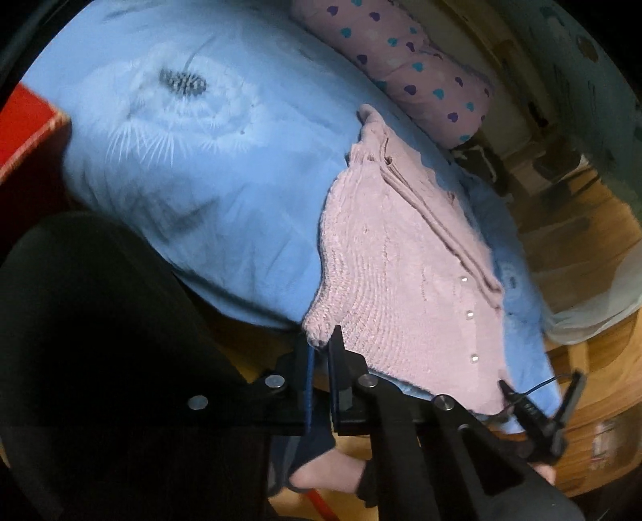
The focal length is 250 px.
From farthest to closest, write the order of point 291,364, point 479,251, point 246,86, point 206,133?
point 479,251 → point 246,86 → point 206,133 → point 291,364

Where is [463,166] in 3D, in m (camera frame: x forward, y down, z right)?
(1.060, -0.542, 0.751)

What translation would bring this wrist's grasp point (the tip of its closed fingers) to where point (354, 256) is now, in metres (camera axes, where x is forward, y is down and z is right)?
(0.036, -0.044, 0.023)

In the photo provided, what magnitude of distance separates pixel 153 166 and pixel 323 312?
0.116m

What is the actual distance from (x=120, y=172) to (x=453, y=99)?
3.298ft

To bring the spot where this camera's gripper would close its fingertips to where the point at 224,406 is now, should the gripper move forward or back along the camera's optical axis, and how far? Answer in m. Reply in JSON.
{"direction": "back", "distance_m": 0.068}

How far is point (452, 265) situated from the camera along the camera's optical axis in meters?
0.307

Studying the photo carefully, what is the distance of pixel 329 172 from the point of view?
0.210 m

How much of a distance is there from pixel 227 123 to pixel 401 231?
0.189 metres

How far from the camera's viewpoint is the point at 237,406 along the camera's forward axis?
0.064 m

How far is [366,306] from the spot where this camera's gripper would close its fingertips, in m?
0.040

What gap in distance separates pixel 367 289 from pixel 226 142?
13.6 centimetres

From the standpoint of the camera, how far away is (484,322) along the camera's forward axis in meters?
0.318

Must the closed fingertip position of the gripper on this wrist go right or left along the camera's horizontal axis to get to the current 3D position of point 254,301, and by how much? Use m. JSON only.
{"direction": "left", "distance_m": 0.032}

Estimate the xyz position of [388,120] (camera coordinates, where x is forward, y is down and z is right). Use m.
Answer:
(0.523, -0.376, 0.171)

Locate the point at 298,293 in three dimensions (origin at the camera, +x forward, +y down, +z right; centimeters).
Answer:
(13.0, 1.3, -1.1)

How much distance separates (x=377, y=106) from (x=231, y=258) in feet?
1.991

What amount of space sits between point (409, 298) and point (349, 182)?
113mm

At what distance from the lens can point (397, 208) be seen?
262mm

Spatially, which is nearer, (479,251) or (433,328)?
(433,328)

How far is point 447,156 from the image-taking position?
930 millimetres

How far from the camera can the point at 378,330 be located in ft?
0.505

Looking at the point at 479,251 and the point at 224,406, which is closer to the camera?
the point at 224,406

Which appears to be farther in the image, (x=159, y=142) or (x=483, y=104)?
(x=483, y=104)

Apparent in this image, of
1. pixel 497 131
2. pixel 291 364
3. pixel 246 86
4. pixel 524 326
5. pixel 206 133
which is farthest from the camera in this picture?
pixel 497 131

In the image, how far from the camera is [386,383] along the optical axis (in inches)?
3.01

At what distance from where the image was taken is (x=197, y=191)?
11.0 cm
